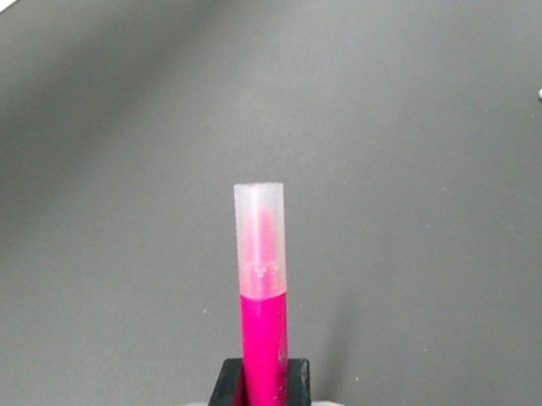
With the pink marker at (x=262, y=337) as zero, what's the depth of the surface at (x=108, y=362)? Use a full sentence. How much farther the surface at (x=108, y=362) is than the pink marker at (x=262, y=337) from the camera: 6.8 in.
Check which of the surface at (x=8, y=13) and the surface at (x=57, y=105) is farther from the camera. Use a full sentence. Between the surface at (x=8, y=13) and the surface at (x=57, y=105), the greater distance from the camera belongs to the surface at (x=8, y=13).
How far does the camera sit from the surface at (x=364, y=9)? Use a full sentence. In this image, the depth of the surface at (x=364, y=9) is roughly 23.8 in.
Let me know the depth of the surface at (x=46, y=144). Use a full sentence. In this image, the depth of the surface at (x=46, y=144) is roughly 17.0 in.
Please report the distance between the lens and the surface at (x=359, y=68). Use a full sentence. The surface at (x=359, y=68) lies at roughly 21.0 in from the camera.
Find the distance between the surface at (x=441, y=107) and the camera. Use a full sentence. In this image, the depth of the surface at (x=441, y=107) is roughly 19.9 in.
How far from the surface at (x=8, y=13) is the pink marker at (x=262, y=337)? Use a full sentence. The pink marker at (x=262, y=337) and the surface at (x=8, y=13) sit about 21.6 in from each other.
